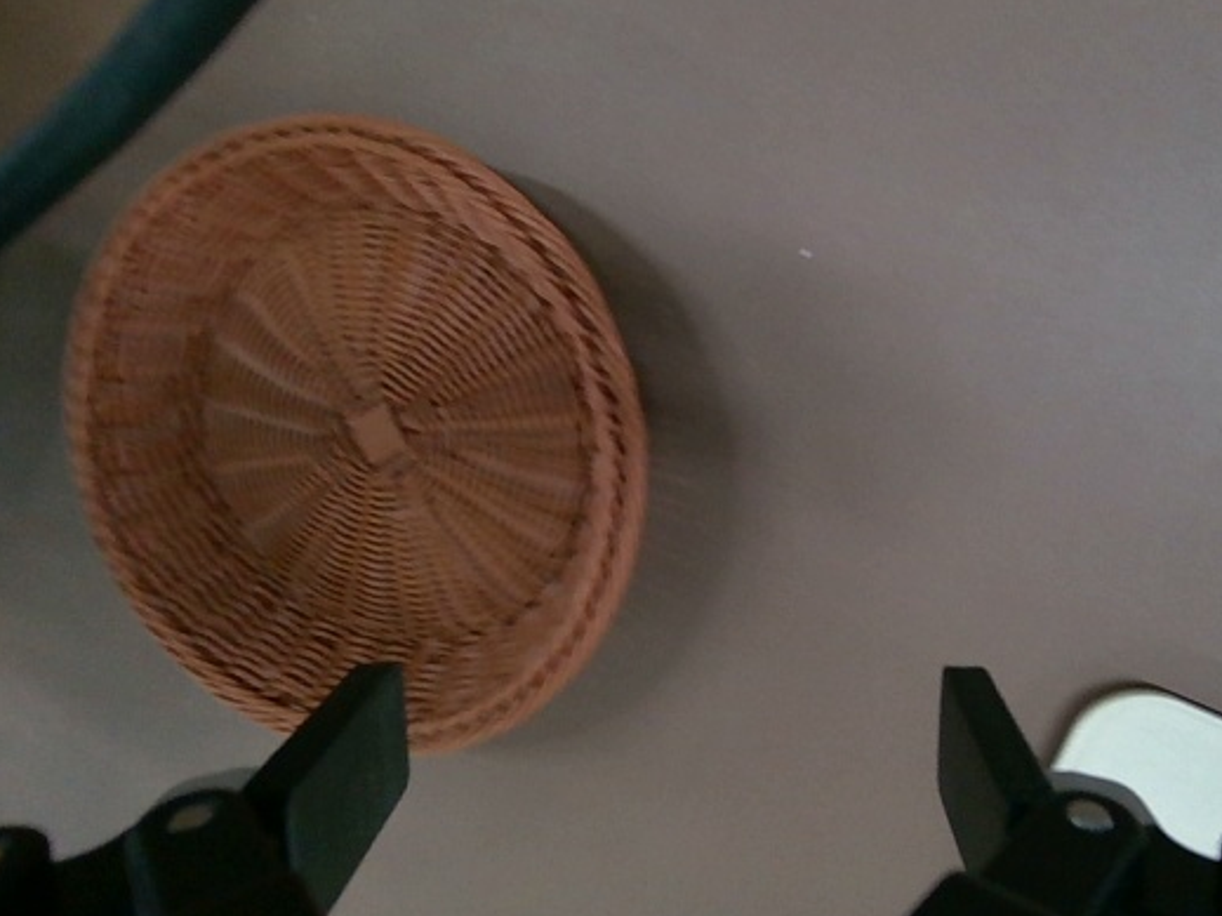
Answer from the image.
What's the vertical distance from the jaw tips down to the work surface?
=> about 256 mm
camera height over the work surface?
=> about 404 mm
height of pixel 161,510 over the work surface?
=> about 34 mm
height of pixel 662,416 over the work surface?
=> about 0 mm
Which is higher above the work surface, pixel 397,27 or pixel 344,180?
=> pixel 344,180
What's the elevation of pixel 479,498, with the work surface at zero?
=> about 19 mm
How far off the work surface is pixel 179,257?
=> about 37 mm
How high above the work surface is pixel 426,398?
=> about 19 mm
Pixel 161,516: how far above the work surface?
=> about 35 mm
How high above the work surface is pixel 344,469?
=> about 17 mm
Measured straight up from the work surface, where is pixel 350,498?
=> about 16 mm
